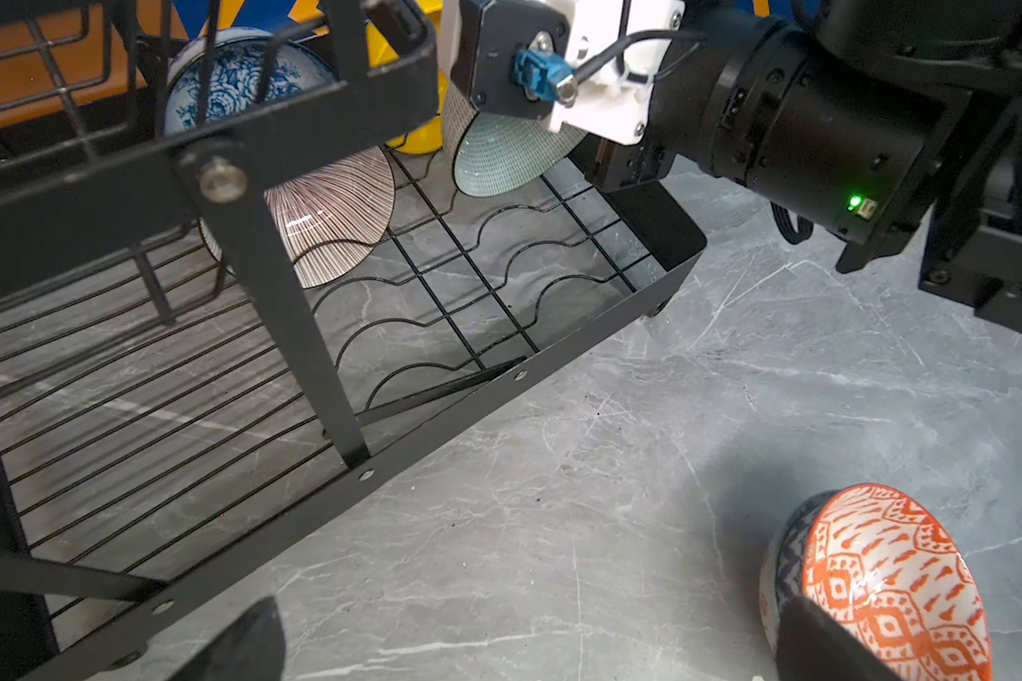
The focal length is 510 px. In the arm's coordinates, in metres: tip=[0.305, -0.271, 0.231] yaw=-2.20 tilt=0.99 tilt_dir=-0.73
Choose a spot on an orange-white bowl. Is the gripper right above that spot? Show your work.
Orange-white bowl: pixel (881, 583)
Where the gripper would land: (468, 643)
Error right in the image ≈ 0.240 m
Error up in the image ≈ 0.027 m
Image right, in the arm's axes = (cos(yaw), sin(yaw)) = (cos(-2.20), sin(-2.20)) = (-0.589, -0.808)
Image up, in the arm's axes = (-sin(yaw), cos(yaw)) = (0.808, -0.589)
Move = error right · image right + error up · image up = 0.240 · (-0.589, -0.808) + 0.027 · (0.808, -0.589) = (-0.120, -0.210) m
Target = tip + move = (0.305, -0.271) + (-0.120, -0.210) = (0.185, -0.481) m
Length of the move = √((-0.120)² + (-0.210)²) = 0.242 m
Lined up (within 0.02 m)? 0.242 ≥ 0.02, so no
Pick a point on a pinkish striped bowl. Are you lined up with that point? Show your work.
Pinkish striped bowl: pixel (337, 206)
Where the gripper would land: (468, 643)
Error right in the image ≈ -0.106 m
Error up in the image ≈ 0.246 m
Image right, in the arm's axes = (cos(yaw), sin(yaw)) = (cos(-2.20), sin(-2.20)) = (-0.589, -0.808)
Image up, in the arm's axes = (-sin(yaw), cos(yaw)) = (0.808, -0.589)
Move = error right · image right + error up · image up = -0.106 · (-0.589, -0.808) + 0.246 · (0.808, -0.589) = (0.261, -0.059) m
Target = tip + move = (0.305, -0.271) + (0.261, -0.059) = (0.566, -0.330) m
Length of the move = √(0.261² + (-0.059)²) = 0.268 m
Lined up (within 0.02 m)? 0.268 ≥ 0.02, so no
